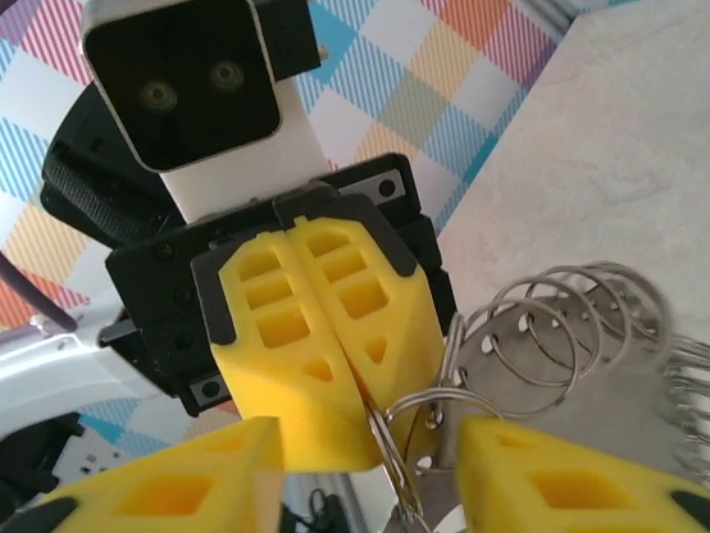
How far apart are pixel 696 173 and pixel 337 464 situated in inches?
17.77

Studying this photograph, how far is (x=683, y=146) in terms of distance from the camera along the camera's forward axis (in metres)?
0.445

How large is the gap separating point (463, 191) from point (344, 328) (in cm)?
74.6

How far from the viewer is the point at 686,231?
1.326ft

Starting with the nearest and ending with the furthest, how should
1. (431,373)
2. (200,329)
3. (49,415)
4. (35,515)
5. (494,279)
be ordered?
(35,515)
(431,373)
(200,329)
(49,415)
(494,279)

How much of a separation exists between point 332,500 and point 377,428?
591 mm

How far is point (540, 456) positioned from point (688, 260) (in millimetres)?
396

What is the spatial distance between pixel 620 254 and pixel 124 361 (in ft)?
1.348

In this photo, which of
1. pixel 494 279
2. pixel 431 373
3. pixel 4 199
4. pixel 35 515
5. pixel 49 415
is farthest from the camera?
pixel 4 199

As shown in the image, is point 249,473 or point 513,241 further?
point 513,241

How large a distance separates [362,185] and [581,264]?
0.384 meters

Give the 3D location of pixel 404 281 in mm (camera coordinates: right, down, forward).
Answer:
(11, 3, 115)

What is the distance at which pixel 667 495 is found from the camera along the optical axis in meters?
0.063

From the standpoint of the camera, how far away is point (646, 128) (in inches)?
19.43

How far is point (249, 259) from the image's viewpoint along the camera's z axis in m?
0.131

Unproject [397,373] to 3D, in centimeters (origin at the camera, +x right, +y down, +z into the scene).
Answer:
(0.8, 2.1, 9.8)

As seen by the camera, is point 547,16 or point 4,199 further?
point 547,16

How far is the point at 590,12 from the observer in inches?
27.28

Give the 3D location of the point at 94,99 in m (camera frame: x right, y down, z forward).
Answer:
(-0.103, -0.066, 0.196)

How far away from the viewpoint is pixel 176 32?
0.404 feet

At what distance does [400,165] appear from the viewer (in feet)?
0.570

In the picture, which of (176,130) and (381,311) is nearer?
(381,311)

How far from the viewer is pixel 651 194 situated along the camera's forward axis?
45.2 centimetres
